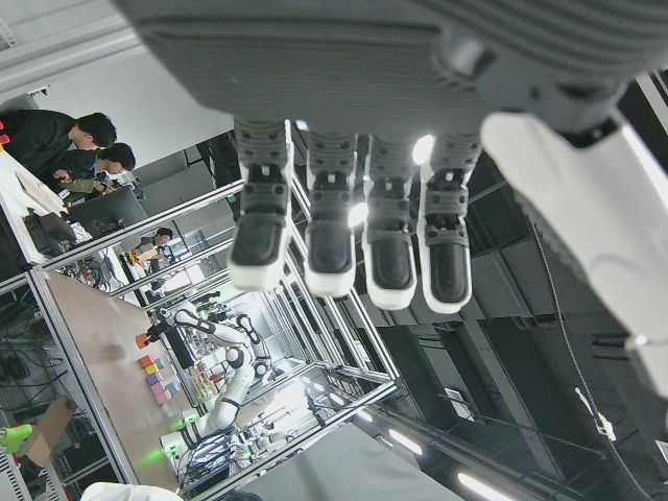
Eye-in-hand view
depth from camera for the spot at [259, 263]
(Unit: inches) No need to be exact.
Approx. 7 inches
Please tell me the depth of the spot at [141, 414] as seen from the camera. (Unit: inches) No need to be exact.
Approx. 91 inches
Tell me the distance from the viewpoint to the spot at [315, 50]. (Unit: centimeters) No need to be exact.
Approx. 8 centimeters
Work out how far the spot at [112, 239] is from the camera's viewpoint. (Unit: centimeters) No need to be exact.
Approx. 205 centimeters
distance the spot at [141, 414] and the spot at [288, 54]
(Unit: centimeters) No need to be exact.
Approx. 256 centimeters
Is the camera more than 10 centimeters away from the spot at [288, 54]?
Nope
